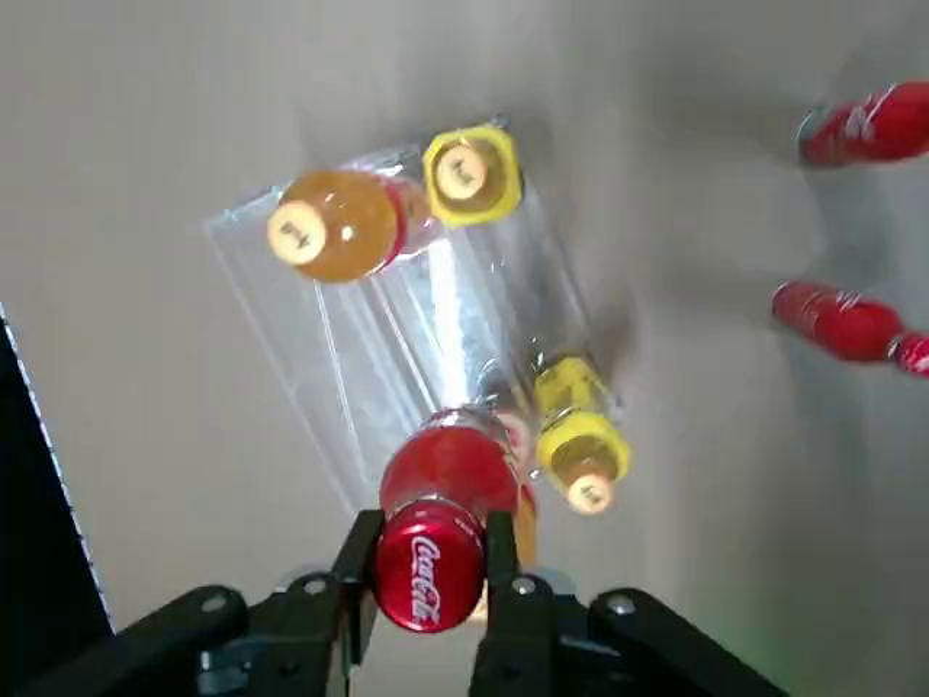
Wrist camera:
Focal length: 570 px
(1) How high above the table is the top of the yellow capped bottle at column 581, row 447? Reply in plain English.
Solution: Measured up from the table, the highest point of the yellow capped bottle at column 581, row 447 is at 0.222 m.
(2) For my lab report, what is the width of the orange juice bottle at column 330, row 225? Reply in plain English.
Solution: The physical width of the orange juice bottle at column 330, row 225 comes out to 0.072 m.
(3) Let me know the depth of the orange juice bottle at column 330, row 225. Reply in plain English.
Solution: Looking through the camera, the orange juice bottle at column 330, row 225 is about 0.273 m away.
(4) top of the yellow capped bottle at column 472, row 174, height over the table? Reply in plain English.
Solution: The top of the yellow capped bottle at column 472, row 174 is 0.223 m above the table.
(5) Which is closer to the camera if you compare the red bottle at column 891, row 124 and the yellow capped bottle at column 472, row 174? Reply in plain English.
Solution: Of the red bottle at column 891, row 124 and the yellow capped bottle at column 472, row 174, the one in front from the camera's view is the yellow capped bottle.
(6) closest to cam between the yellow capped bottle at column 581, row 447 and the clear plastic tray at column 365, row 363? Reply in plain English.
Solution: Comparing the yellow capped bottle at column 581, row 447 with the clear plastic tray at column 365, row 363, the nearer to the camera is the yellow capped bottle.
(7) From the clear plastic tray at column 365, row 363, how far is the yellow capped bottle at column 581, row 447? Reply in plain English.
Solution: The vector from the clear plastic tray at column 365, row 363 to the yellow capped bottle at column 581, row 447 has a length of 0.276 m.
